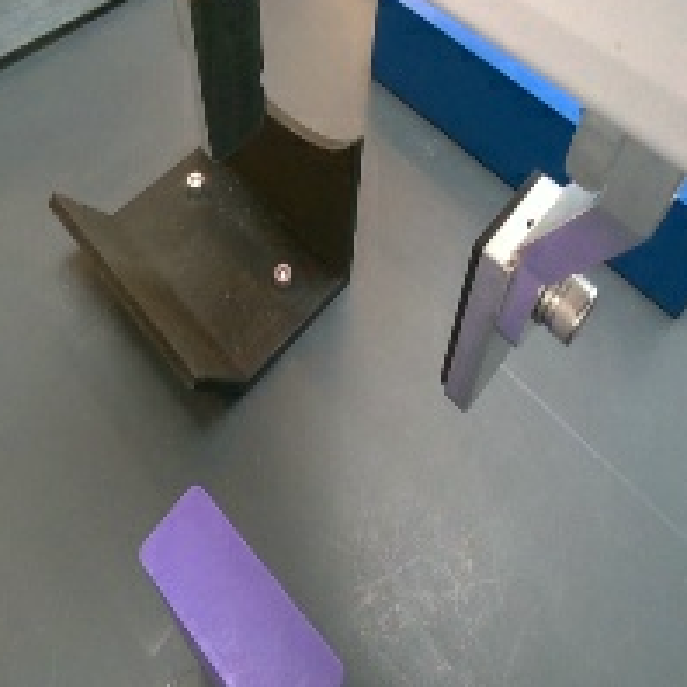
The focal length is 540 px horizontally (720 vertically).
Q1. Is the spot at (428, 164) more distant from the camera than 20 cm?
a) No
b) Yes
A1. b

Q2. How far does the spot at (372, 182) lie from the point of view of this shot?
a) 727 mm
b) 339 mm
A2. b

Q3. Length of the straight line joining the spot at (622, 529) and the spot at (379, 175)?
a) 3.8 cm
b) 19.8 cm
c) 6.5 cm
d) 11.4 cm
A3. b

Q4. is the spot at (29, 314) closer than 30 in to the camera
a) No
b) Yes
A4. b

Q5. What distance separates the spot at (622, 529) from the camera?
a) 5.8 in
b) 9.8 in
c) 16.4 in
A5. b

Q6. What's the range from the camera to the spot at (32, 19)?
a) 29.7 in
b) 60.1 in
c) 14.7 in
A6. c

